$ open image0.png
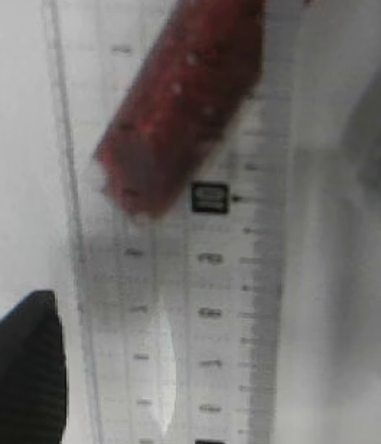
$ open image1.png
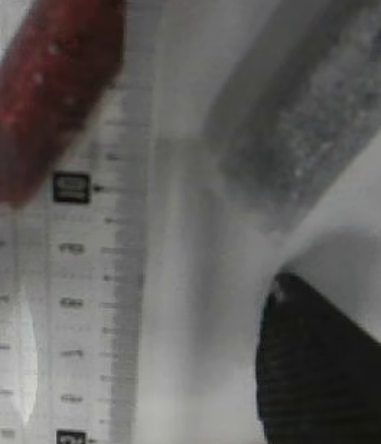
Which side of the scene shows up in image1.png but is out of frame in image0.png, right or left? right
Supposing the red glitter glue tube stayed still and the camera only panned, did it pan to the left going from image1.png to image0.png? yes
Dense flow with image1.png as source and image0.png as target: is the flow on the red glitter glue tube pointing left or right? right
